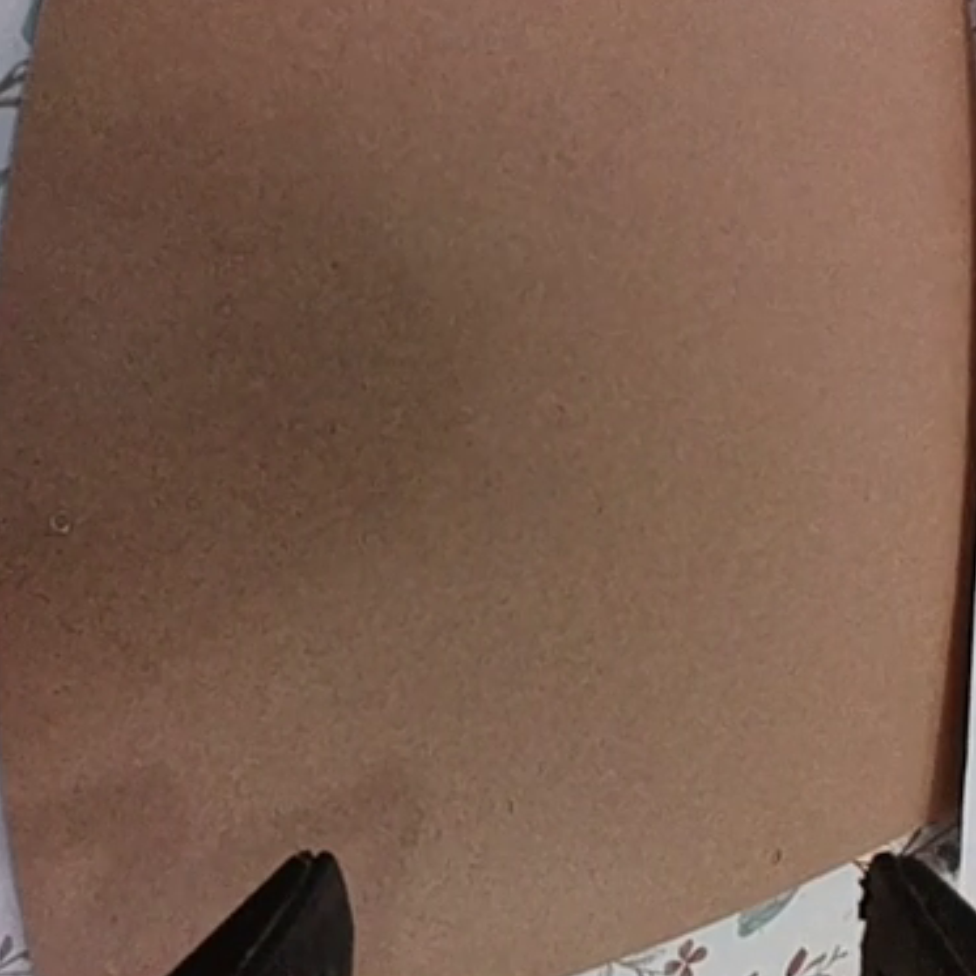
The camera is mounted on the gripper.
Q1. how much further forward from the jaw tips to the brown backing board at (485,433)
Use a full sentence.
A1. The fingertips would draw even with the brown backing board at (485,433) after a forward move of 10.2 cm.

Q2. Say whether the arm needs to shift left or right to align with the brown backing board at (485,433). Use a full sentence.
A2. To line up with the brown backing board at (485,433), the gripper must shift left.

